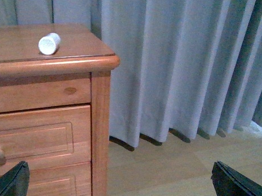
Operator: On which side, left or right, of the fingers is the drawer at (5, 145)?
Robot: Left
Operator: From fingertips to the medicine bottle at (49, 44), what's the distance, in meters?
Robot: 0.342 meters
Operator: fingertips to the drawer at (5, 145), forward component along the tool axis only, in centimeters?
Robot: 28.5 centimeters
